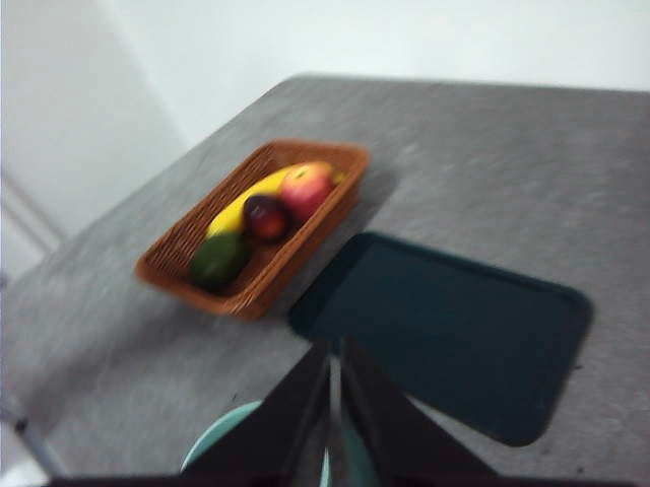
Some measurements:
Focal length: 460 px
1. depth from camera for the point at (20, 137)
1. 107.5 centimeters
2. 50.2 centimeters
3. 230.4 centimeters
1
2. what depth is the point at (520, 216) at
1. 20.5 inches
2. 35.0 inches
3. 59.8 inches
1
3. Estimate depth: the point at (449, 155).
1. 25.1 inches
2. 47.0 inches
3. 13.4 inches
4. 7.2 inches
1
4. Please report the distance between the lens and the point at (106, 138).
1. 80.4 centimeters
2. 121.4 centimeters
2
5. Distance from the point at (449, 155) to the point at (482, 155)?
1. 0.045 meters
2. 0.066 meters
1
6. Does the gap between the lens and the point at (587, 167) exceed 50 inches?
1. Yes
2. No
2
